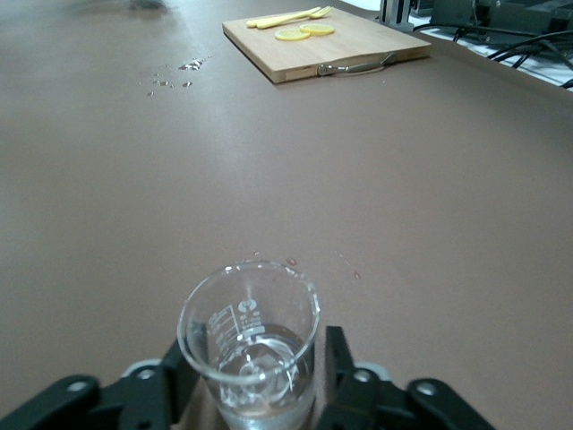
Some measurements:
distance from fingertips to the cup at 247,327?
2.8 cm
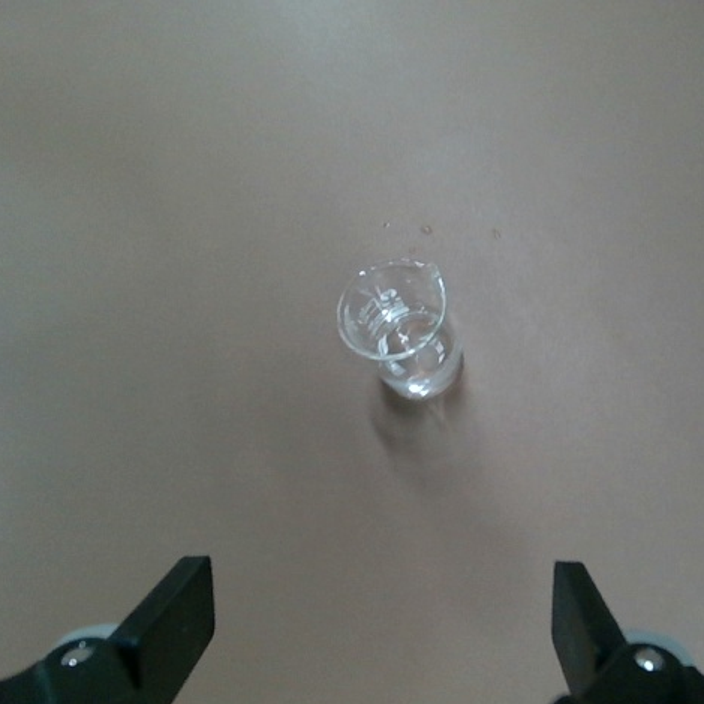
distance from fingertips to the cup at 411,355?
13.6 cm
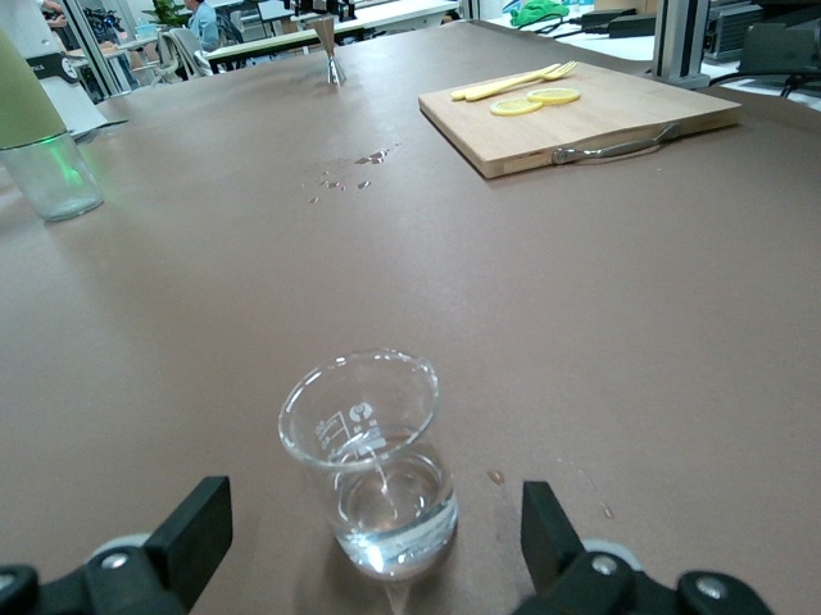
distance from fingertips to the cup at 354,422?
4.2 cm
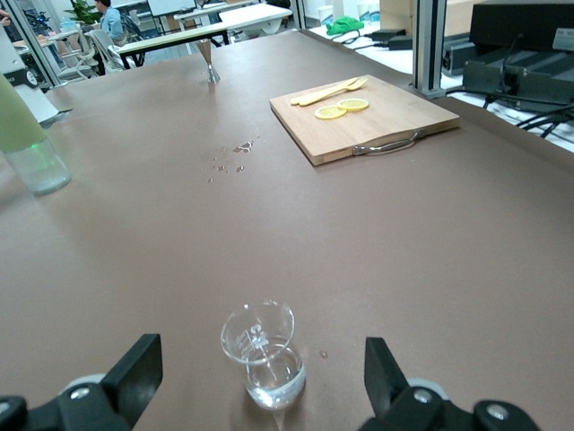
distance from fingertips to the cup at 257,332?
12.9 cm
